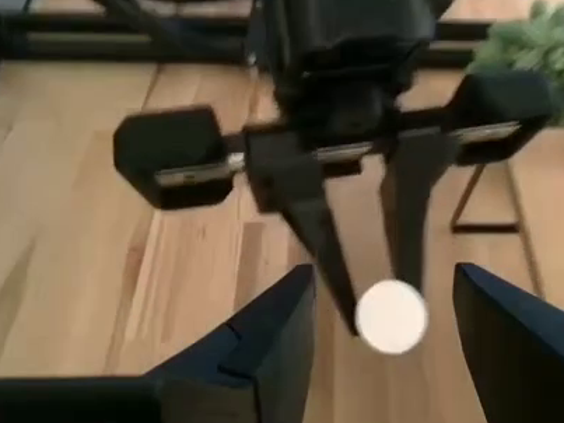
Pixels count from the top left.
foreground pick, the surface at column 543, row 278 vs the surface at column 500, row 299 = the surface at column 500, row 299
viewer distance to the surface at column 532, row 378 = 6.6 cm
estimated depth of the surface at column 533, row 387 = 6.6 cm
the surface at column 242, row 266 depth from viewpoint = 42.7 cm
depth reading for the surface at column 62, row 220 = 46.9 cm
the surface at column 107, row 132 observed depth = 52.6 cm
